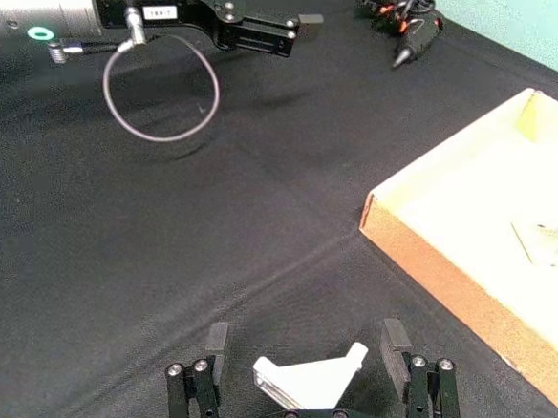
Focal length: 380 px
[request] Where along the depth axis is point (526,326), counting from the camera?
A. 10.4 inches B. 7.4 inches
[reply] B. 7.4 inches
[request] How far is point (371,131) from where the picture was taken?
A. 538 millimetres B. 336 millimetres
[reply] B. 336 millimetres
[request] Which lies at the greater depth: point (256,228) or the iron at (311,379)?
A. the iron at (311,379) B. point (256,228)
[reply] B. point (256,228)
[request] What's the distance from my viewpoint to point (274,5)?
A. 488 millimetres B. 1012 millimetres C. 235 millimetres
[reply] A. 488 millimetres
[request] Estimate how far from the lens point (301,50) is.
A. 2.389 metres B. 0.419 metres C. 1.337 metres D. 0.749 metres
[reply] B. 0.419 metres
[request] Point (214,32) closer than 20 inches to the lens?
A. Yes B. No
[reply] A. Yes
